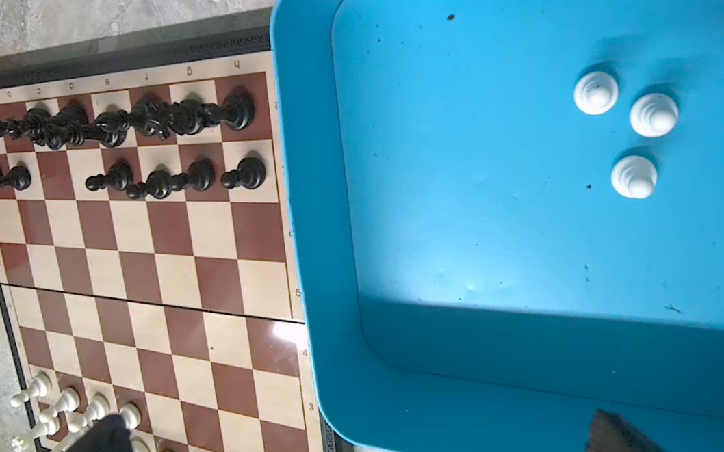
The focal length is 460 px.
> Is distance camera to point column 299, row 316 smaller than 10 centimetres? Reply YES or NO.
NO
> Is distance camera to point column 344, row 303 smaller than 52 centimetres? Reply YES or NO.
YES
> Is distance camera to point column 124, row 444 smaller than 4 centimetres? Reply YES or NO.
NO
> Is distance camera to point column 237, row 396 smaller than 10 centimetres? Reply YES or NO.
NO
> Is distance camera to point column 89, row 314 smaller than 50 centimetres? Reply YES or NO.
YES
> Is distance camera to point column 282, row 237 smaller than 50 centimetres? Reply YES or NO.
YES
